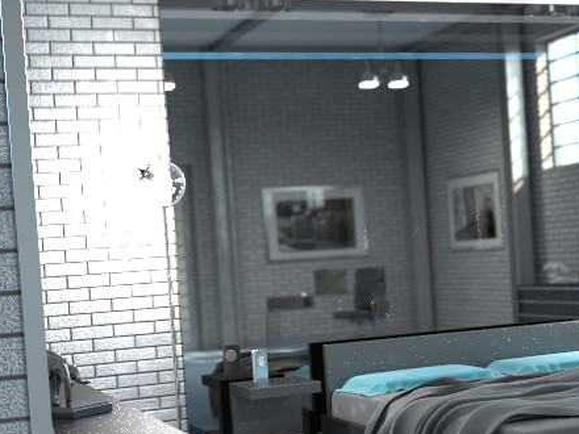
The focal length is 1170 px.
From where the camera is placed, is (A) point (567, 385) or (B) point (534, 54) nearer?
(A) point (567, 385)

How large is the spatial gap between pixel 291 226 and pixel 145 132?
38.9 inches

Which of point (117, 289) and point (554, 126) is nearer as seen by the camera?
point (117, 289)

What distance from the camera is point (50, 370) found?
160 inches

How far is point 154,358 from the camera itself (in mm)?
6631

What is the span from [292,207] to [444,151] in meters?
1.04

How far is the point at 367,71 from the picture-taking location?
6.99 meters

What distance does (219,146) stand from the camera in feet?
21.9

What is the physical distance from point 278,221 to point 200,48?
1.07 meters

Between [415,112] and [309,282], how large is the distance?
48.4 inches

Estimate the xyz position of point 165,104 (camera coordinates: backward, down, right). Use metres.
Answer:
(-6.61, -0.63, -0.69)

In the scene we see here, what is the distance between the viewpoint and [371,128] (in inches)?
275

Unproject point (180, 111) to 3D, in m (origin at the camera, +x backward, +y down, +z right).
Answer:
(-6.61, -0.59, -0.60)

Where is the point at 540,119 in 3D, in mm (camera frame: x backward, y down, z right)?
(-7365, -620, 1587)

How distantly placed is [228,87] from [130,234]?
1.00 metres

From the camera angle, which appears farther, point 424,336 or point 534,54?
point 534,54

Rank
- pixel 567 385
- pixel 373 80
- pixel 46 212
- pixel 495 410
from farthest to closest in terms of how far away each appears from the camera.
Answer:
pixel 373 80 > pixel 46 212 > pixel 567 385 > pixel 495 410

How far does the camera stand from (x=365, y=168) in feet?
22.8

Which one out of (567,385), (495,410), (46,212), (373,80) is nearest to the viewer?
(495,410)

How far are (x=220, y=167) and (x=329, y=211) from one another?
701 mm

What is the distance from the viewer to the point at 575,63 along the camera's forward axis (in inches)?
294

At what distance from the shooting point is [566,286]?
737 centimetres

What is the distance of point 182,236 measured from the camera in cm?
657
